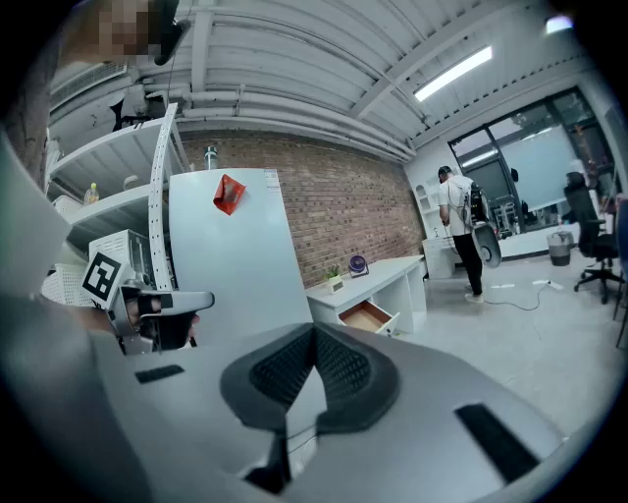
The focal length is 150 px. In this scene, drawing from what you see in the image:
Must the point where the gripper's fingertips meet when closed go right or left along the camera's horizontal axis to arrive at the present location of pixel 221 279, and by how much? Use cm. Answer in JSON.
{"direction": "left", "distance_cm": 35.9}

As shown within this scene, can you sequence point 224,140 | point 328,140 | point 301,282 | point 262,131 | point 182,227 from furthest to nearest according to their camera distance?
point 328,140
point 262,131
point 224,140
point 301,282
point 182,227

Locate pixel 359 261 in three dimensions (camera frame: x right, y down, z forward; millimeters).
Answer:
(407, 103, 1272)

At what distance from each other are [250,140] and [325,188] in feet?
3.188

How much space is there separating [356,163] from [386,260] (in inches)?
58.53

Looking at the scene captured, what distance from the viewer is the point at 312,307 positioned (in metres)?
1.082

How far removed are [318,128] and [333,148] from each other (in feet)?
1.239

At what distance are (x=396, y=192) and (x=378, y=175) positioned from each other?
534mm

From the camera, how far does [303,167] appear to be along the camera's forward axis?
1.539 meters

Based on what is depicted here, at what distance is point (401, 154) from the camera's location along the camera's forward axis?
2.334 m

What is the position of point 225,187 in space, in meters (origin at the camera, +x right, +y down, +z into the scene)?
(-0.390, -0.278, 0.571)

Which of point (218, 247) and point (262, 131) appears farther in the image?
point (262, 131)

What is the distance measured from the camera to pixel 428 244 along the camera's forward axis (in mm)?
2287

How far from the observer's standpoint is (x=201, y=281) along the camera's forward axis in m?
0.489

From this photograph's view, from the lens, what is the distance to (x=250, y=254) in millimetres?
597

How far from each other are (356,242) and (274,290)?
4.372ft

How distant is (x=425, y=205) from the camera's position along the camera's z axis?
8.197ft

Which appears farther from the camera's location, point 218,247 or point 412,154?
point 412,154

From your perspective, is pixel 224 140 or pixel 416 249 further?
pixel 416 249

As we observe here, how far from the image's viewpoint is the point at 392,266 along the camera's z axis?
1.296 metres

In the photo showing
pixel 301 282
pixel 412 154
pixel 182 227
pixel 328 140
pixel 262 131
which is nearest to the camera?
pixel 182 227

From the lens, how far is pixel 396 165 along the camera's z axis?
8.749 ft

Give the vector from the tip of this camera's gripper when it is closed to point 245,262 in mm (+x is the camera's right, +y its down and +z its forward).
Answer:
(-274, 0, 477)

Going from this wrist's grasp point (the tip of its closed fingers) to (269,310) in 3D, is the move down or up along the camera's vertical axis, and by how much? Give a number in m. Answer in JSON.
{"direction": "down", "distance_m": 0.210}

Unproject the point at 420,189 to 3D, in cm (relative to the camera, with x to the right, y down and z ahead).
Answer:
(216.5, -123.5, 249.8)

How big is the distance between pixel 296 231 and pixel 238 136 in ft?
3.954

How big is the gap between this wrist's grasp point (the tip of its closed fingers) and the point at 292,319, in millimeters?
608
